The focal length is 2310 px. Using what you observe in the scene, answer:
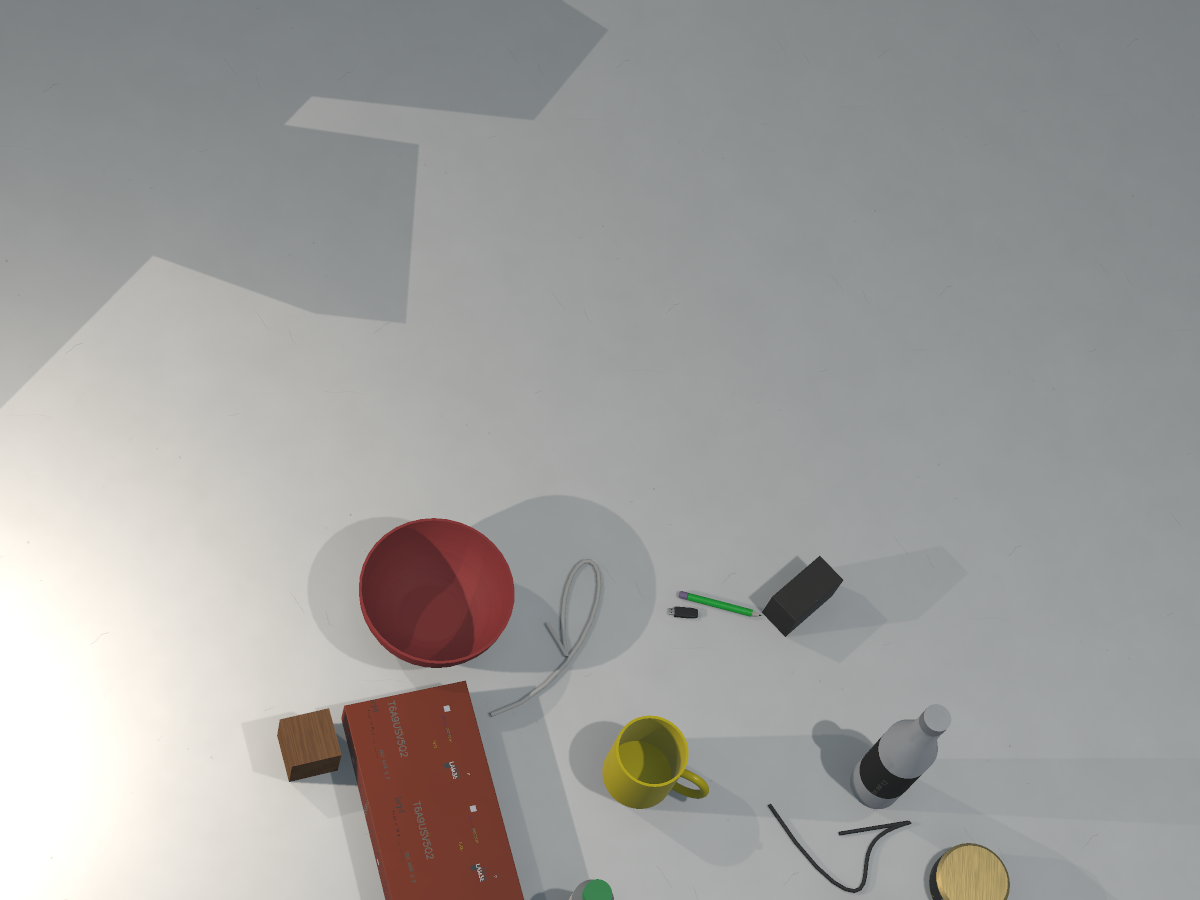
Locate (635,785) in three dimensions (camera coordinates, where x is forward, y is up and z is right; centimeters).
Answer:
(249.4, -36.3, 3.8)

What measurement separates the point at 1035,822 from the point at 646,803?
45.8 centimetres

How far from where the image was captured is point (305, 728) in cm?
247.4

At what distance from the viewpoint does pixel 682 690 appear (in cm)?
262.9

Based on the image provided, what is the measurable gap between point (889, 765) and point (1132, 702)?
391 mm

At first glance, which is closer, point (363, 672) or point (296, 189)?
point (363, 672)

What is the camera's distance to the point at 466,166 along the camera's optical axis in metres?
2.880

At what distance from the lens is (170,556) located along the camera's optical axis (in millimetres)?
2589

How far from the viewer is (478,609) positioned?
2.613 meters

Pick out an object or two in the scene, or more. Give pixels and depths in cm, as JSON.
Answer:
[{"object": "mug", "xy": [649, 764], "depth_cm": 258.0}]

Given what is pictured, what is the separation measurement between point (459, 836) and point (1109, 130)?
133.4 cm

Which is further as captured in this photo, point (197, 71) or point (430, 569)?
point (197, 71)

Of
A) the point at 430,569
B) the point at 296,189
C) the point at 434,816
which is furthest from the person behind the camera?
the point at 296,189

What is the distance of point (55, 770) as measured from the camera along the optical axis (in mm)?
2462

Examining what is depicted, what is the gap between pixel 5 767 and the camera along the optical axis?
2454mm

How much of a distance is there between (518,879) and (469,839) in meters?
0.067

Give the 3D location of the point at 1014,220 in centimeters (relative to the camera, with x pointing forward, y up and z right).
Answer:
(299.3, 29.8, 53.8)

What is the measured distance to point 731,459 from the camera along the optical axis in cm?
276.9
